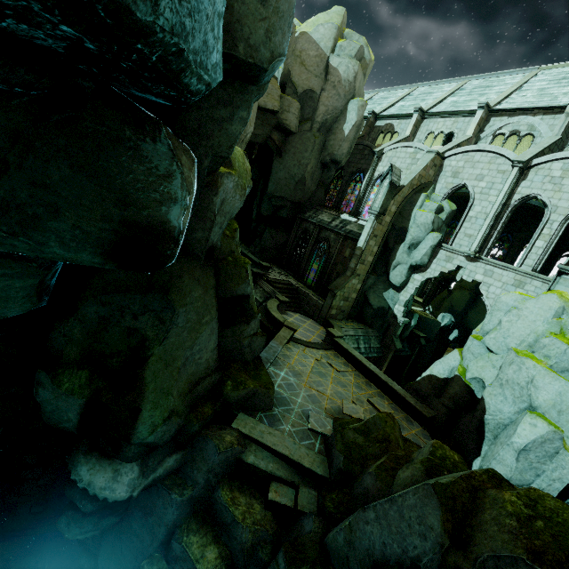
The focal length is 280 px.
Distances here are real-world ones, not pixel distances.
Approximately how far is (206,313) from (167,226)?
429 centimetres

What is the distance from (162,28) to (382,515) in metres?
8.88

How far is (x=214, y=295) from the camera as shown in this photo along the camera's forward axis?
9867mm

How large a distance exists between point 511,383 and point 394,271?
12745 millimetres

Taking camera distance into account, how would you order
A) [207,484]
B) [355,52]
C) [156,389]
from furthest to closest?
[355,52] > [207,484] > [156,389]

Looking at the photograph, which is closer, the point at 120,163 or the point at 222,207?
the point at 120,163

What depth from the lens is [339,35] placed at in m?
25.4

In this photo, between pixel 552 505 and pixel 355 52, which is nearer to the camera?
pixel 552 505

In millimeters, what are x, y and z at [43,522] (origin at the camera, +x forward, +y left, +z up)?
(11031, 9359, -9221)

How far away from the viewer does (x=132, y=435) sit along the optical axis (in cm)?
778

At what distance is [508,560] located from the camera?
454cm

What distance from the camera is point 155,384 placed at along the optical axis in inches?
319

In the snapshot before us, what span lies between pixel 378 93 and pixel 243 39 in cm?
4084

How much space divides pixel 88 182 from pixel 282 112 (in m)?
23.8

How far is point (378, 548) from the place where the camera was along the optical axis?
19.6ft

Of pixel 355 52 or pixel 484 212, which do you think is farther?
pixel 355 52

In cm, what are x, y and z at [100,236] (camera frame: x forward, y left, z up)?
(539, 348, 92)

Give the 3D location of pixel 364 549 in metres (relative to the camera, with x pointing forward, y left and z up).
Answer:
(6.21, -1.74, -5.80)

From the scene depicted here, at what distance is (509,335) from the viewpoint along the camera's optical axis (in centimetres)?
1312

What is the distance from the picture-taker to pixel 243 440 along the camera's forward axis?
379 inches

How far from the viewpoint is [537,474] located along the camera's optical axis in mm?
10281

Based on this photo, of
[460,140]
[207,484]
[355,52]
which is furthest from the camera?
[355,52]

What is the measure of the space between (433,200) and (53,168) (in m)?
24.0
